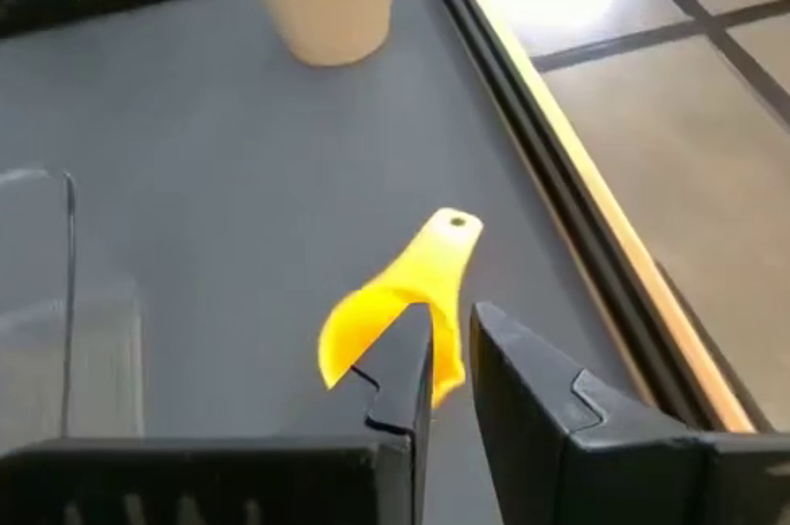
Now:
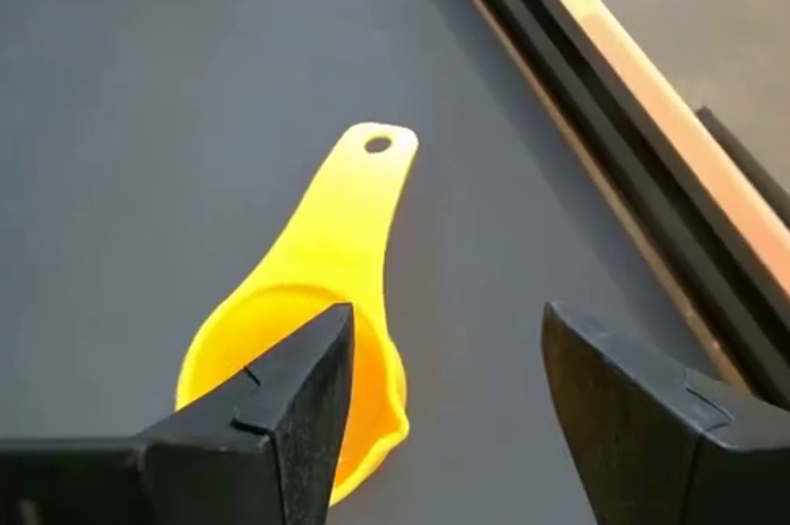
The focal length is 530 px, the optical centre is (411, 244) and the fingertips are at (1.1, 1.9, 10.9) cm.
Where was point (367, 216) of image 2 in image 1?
[451, 260]
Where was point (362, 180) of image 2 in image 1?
[449, 239]
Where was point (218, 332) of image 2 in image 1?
[351, 311]
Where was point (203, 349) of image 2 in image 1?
[340, 321]
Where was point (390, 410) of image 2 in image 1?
[452, 365]
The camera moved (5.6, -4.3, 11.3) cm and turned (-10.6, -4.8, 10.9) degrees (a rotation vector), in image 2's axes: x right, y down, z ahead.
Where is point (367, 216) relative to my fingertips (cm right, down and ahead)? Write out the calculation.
In image 1: (451, 260)
Lens distortion: small
With the camera's turn undone = (451, 260) rotated by (10.6, 4.8, -10.9) degrees = (490, 149)
Disparity in x = 490 − 367 = 123 px
Pixels from centre = 490 − 411 = 79 px
Depth = (focal length × move right − pixels from centre × move ahead) / disparity = (530 × 5.6 − 79 × 11.3) / 123 = (2968 − 892.7) / 123 = 2075.3 / 123 = 16.9 cm
Right of the camera = (x − centre x) × depth / focal length = (367 − 411) × 16.9 / 530 = -1.4 cm
Down from the camera = (y − centre y) × depth / focal length = (216 − 244) × 16.9 / 530 = -0.9 cm
From the fingertips = (right, down, depth) − fingertips = (-1.4, -0.9, 16.9) − (1.1, 1.9, 10.9) = (-2.5, -2.8, 6.0) cm
Between the fingers? no
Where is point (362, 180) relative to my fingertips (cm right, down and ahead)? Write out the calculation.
In image 1: (449, 239)
Lens distortion: small
With the camera's turn undone = (449, 239) rotated by (10.6, 4.8, -10.9) degrees = (484, 128)
Disparity in x = 484 − 362 = 122 px
Pixels from centre = 484 − 411 = 73 px
Depth = (focal length × move right − pixels from centre × move ahead) / disparity = (530 × 5.6 − 73 × 11.3) / 122 = (2968 − 824.9) / 122 = 2143.1 / 122 = 17.6 cm
Right of the camera = (x − centre x) × depth / focal length = (362 − 411) × 17.6 / 530 = -1.6 cm
Down from the camera = (y − centre y) × depth / focal length = (180 − 244) × 17.6 / 530 = -2.1 cm
From the fingertips = (right, down, depth) − fingertips = (-1.6, -2.1, 17.6) − (1.1, 1.9, 10.9) = (-2.7, -4.0, 6.7) cm
Between the fingers? no
